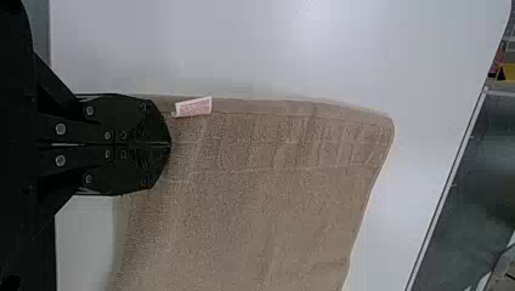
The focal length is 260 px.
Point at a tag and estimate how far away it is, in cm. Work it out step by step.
Position in the image: (193, 107)
Edge pixels: (174, 108), (212, 105)
Span in pixels = √((212 − 174)² + (108 − 105)²) = 38 px
Actual span ≈ 2.8 cm
Distance = focal length × actual span ÷ span in pixels = 260 × 2.8 ÷ 38 = 19.2 cm
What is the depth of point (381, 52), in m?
0.291
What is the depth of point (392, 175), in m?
0.382
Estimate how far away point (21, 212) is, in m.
0.098
